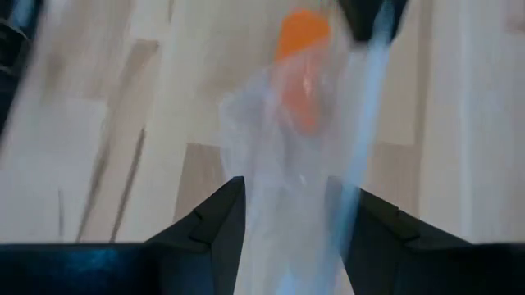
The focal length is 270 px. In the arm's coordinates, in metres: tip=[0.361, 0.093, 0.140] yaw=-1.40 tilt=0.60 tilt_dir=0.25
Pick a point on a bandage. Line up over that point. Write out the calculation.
Bandage: at (303, 41)
Spot straight below the gripper: (281, 202)
Offset right in the picture ≈ 0.025 m
Offset up in the picture ≈ 0.163 m
Picture right, in the arm's axes = (cos(yaw), sin(yaw)) = (cos(-1.40), sin(-1.40)) = (0.170, -0.985)
Picture up, in the arm's axes = (-sin(yaw), cos(yaw)) = (0.985, 0.170)
Move = offset right × picture right + offset up × picture up = 0.025 × (0.170, -0.985) + 0.163 × (0.985, 0.170) = (0.165, 0.003) m
Goal = tip + move = (0.361, 0.093) + (0.165, 0.003) = (0.526, 0.096) m
Distance to move = √(0.165² + 0.003²) = 0.165 m
Lined up already (within 0.02 m)? 0.165 ≥ 0.02, so no
